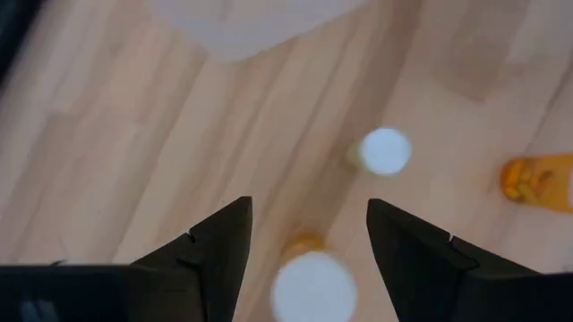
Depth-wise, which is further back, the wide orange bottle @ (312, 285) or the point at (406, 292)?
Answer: the wide orange bottle @ (312, 285)
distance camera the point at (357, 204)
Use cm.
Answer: 21.9 cm
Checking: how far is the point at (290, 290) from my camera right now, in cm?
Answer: 15.3 cm
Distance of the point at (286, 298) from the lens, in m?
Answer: 0.153 m
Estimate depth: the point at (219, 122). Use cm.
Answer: 21.7 cm
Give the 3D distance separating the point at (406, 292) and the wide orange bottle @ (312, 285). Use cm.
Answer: 8.2 cm
